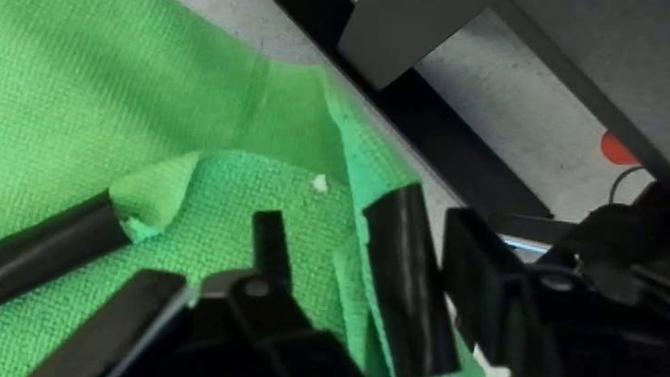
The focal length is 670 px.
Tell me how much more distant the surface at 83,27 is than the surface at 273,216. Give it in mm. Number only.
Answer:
31
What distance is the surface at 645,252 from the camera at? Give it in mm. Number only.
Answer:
232
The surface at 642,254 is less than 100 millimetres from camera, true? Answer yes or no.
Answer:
no
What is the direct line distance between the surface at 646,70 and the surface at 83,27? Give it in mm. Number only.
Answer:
170
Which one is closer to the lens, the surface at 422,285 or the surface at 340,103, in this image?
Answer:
surface at 422,285
